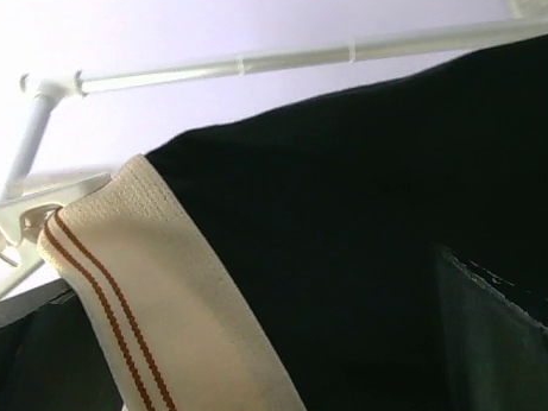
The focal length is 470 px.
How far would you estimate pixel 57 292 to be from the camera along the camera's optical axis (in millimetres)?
102

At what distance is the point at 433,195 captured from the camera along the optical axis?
0.159 m

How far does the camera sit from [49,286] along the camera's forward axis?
107 millimetres

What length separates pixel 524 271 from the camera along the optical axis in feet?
0.542

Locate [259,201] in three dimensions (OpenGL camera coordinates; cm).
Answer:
(-0.4, 0.1, -13.6)

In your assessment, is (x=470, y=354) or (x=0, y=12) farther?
(x=0, y=12)

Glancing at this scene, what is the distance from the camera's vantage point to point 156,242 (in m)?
0.109

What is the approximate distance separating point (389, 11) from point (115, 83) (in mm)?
392

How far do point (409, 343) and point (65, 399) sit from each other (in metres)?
0.090

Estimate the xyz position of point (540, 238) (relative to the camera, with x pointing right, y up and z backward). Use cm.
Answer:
(10.3, -1.3, -17.1)

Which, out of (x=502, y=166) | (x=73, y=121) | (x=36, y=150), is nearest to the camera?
(x=502, y=166)

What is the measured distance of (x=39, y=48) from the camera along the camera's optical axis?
2.112ft

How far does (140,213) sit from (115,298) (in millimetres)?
20

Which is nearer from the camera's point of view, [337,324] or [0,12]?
[337,324]

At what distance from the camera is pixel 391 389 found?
0.128m

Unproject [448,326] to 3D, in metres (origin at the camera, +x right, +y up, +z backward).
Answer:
(0.047, -0.033, -0.122)

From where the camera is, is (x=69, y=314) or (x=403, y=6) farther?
(x=403, y=6)

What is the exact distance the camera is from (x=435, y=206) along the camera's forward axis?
15.9 cm

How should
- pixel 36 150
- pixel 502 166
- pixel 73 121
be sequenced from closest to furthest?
pixel 502 166, pixel 36 150, pixel 73 121

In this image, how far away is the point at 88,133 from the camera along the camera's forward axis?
0.620 meters

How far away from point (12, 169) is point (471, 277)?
378 millimetres

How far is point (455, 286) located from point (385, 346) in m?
0.030

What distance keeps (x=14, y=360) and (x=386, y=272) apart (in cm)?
9.8
